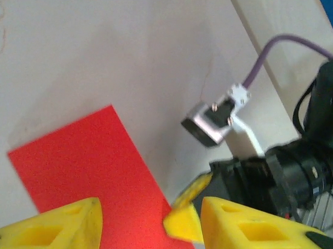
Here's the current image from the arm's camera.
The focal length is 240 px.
### What direction, left or right, puts the gripper in line with the red paper located at <86, 164>?
Left.

### What's the forward offset of the red paper located at <86, 164> from the fingertips along the tool axis in centimetres?
10.0 centimeters.

